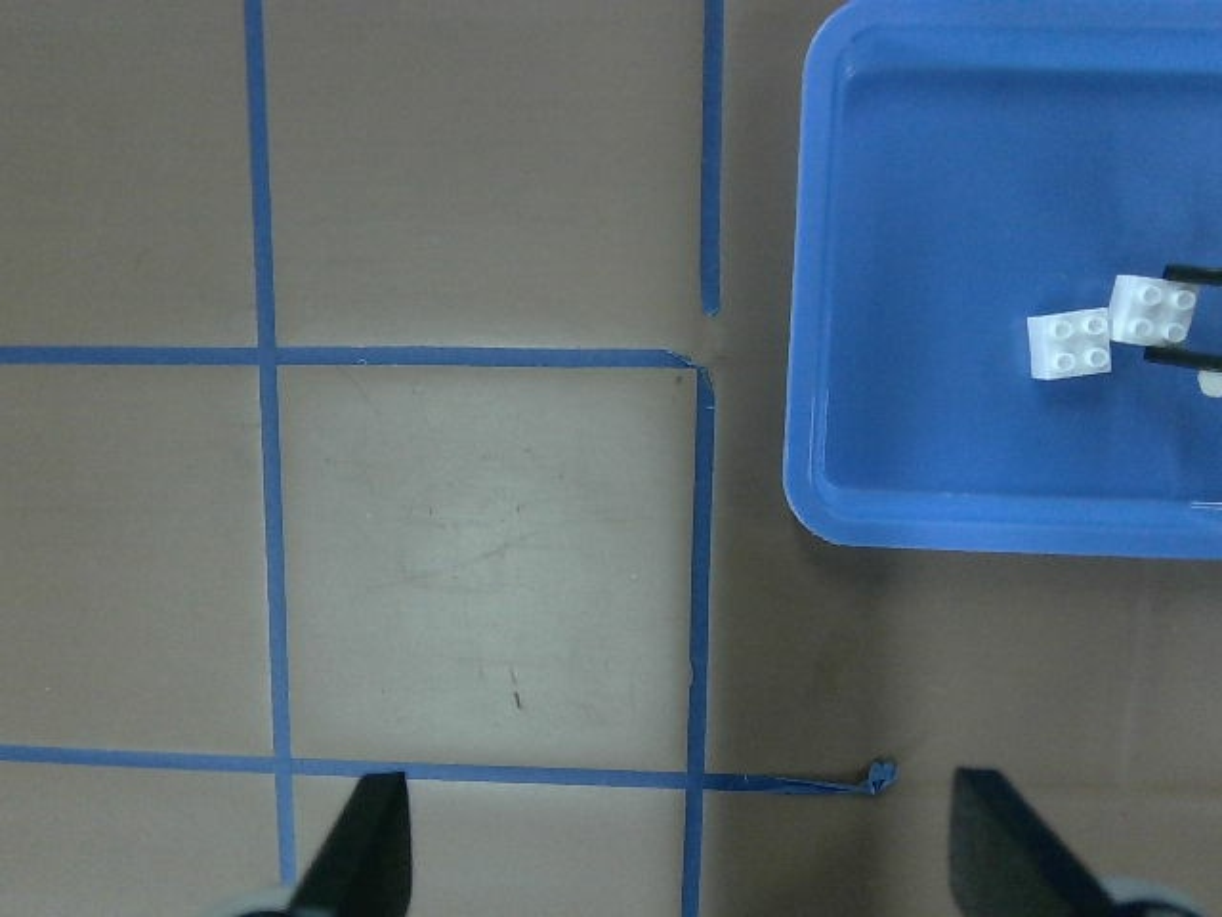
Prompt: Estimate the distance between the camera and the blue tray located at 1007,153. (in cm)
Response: approx. 45.1 cm

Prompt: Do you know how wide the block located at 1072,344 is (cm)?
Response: approx. 3.8 cm

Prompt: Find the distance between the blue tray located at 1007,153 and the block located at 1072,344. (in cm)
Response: approx. 10.3 cm

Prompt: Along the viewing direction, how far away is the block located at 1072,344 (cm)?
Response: approx. 44.3 cm

